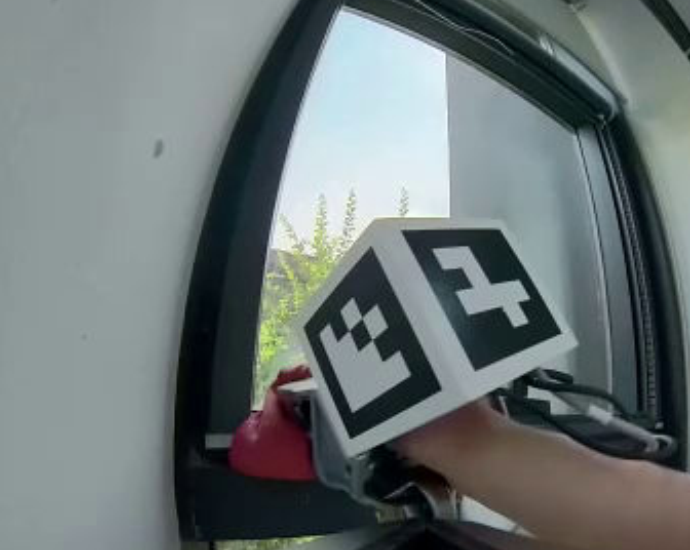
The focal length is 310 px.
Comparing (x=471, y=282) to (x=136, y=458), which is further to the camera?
(x=136, y=458)

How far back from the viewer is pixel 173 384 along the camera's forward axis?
17.3 centimetres

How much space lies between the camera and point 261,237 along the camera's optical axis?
0.264 meters

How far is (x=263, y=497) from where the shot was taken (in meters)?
0.196

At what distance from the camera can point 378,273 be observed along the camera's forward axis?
97 mm

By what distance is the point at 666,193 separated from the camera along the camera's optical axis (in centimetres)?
48.1

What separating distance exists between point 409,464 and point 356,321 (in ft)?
0.268

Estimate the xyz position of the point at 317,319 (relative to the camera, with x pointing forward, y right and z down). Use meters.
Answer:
(0.121, -0.011, 0.017)

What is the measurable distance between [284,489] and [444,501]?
0.142 m

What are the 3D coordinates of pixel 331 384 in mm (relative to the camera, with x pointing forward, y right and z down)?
(114, -6, 41)

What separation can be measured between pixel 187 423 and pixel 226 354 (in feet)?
0.187

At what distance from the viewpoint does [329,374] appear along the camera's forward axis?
11.4cm

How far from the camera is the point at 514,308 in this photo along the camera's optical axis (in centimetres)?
9.3

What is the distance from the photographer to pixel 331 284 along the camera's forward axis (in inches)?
4.55

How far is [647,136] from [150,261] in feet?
3.165

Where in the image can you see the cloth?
(263,446)

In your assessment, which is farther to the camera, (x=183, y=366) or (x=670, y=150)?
(x=670, y=150)

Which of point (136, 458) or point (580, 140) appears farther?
point (580, 140)
